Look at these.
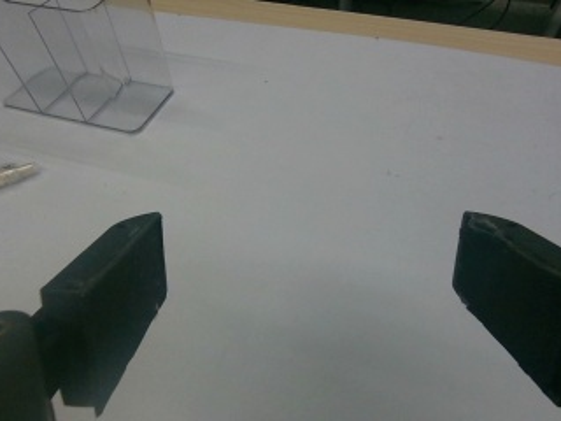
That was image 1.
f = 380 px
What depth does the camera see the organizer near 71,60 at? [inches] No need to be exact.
9 inches
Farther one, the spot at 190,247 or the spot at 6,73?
the spot at 6,73
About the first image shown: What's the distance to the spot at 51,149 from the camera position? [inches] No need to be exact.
10 inches
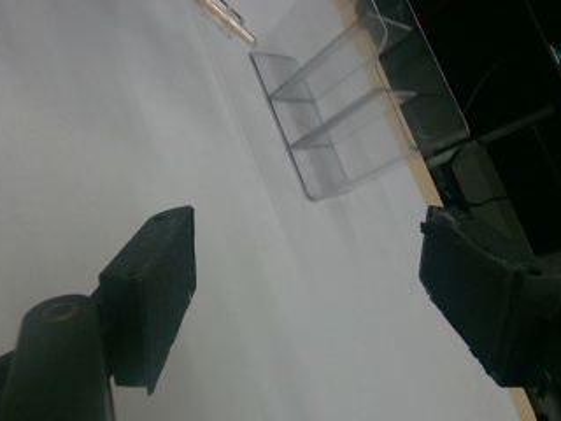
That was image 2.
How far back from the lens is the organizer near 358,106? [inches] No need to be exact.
9 inches
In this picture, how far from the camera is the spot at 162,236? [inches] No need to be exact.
3 inches
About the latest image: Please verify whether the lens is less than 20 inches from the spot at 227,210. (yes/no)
yes
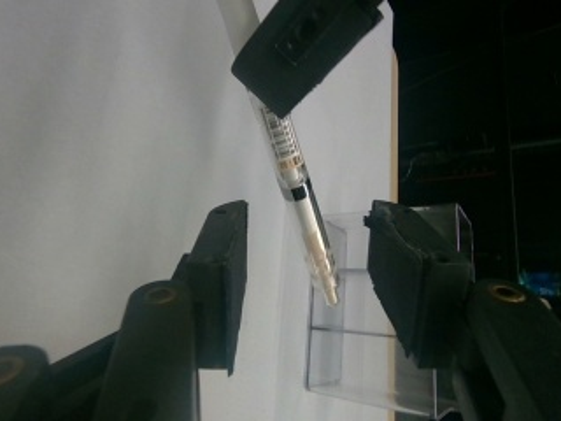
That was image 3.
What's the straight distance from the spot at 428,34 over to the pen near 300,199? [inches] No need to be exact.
59 inches
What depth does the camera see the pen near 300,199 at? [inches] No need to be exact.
5 inches
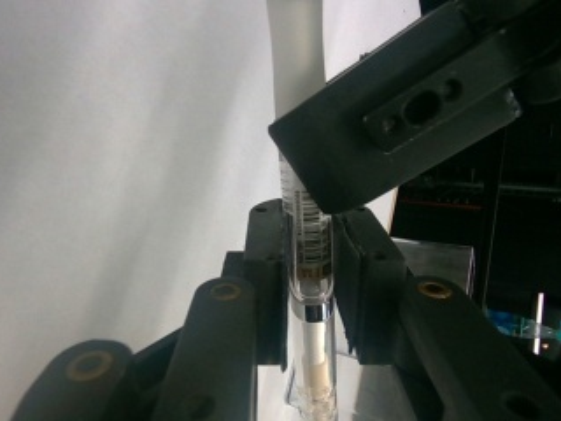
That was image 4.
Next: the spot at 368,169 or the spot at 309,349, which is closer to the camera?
the spot at 368,169
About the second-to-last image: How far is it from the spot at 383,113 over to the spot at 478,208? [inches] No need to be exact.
58 inches
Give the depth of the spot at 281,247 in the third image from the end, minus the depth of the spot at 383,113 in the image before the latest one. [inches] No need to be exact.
-9 inches
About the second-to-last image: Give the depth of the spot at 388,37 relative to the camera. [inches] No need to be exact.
20 inches
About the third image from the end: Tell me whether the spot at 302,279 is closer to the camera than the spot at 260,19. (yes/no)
yes
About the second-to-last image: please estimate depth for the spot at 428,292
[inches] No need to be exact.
3 inches
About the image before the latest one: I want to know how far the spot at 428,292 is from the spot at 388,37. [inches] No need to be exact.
20 inches
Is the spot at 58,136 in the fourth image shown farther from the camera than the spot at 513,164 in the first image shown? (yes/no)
no
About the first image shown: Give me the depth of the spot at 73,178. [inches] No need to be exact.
9 inches
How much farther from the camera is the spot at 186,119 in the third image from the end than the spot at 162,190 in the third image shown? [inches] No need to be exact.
2 inches
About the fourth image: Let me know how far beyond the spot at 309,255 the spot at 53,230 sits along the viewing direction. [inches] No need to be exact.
1 inch
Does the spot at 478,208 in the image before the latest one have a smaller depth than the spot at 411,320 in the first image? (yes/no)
no
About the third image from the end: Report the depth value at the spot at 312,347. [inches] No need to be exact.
9 inches
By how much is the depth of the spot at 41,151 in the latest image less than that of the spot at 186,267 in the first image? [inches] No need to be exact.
4 inches
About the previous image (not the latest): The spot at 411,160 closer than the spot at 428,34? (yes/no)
no
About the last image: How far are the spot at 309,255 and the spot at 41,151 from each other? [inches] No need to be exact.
3 inches
